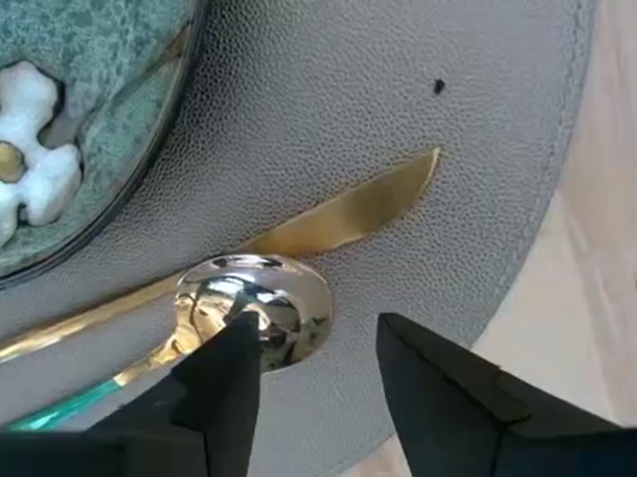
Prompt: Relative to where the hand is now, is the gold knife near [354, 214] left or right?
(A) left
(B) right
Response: B

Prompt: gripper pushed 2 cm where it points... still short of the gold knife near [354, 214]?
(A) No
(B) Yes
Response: B

